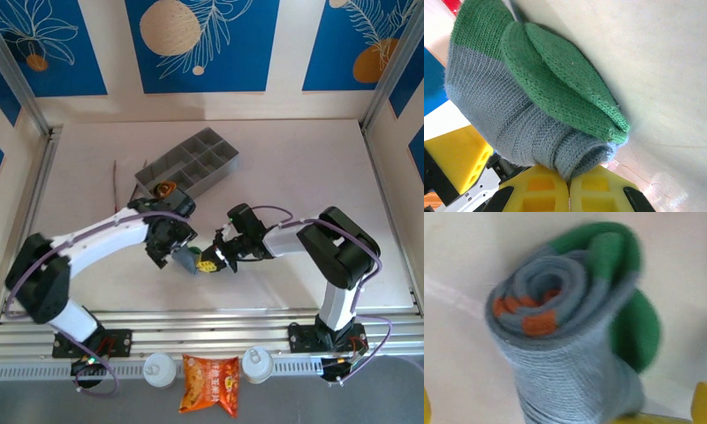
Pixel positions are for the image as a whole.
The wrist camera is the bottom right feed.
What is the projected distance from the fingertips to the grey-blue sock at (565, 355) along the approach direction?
roughly 0.7 inches
